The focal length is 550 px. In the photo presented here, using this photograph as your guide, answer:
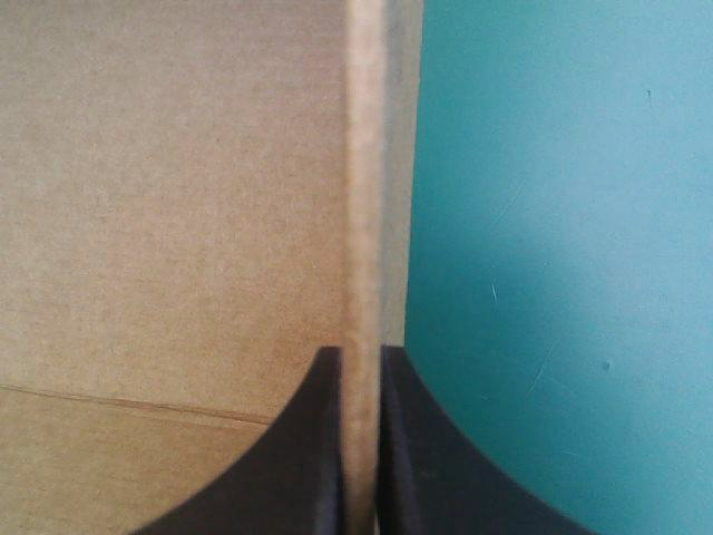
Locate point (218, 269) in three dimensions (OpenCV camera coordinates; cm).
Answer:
(-4.5, 0.9, 18.2)

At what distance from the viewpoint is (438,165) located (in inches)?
15.32

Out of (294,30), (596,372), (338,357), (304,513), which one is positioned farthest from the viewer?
(596,372)

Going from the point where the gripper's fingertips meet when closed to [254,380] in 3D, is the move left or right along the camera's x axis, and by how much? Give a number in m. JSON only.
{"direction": "left", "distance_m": 0.035}

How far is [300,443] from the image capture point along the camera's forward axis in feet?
0.26

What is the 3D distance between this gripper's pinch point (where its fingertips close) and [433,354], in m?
0.24

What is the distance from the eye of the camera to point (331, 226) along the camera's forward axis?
6.77 inches

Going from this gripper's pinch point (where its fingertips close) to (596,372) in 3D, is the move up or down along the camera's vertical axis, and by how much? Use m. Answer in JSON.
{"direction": "down", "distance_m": 0.043}

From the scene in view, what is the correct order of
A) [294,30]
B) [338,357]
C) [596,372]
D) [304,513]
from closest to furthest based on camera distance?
[304,513] < [338,357] < [294,30] < [596,372]

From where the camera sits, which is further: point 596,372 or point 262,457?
point 596,372

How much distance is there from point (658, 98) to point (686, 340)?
147mm

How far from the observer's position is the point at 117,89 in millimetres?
180

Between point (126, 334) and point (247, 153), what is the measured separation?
3.04 inches

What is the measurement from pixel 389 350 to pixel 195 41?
4.60 inches

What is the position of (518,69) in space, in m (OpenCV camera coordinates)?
(0.113, -0.119, 0.383)

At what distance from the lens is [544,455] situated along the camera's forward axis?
1.049 ft

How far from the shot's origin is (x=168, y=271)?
0.19 metres

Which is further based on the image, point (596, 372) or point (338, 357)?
point (596, 372)

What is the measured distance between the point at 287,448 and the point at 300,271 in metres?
0.10

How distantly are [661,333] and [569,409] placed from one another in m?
0.07

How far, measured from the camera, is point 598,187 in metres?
0.34

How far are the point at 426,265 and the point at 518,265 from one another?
6.0 cm

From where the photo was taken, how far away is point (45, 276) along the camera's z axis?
7.84 inches

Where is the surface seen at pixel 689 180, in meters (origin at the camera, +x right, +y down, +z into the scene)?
(0.195, -0.036, 0.325)

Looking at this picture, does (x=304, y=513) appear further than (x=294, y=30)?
No

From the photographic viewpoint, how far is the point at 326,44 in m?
0.16

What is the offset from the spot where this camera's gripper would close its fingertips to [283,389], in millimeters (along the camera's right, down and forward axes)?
(-25, 17, 59)
